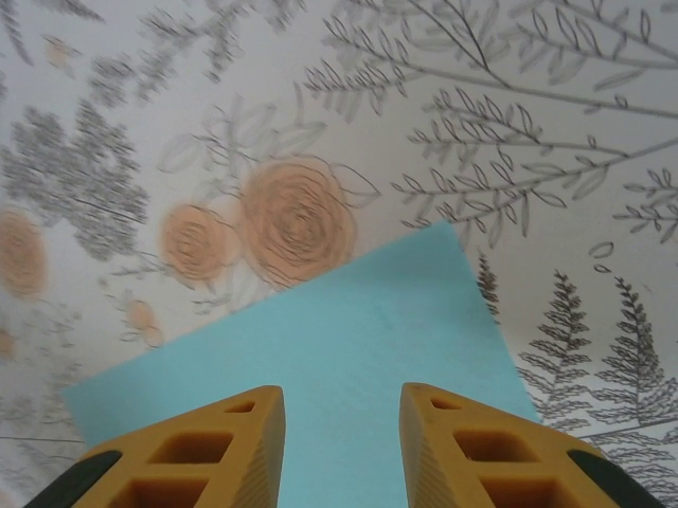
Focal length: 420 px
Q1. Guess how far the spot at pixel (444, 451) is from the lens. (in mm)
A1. 64mm

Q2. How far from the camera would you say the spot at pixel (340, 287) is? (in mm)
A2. 124mm

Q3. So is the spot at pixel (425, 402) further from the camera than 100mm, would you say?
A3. no

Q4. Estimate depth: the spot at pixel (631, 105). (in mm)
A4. 88mm

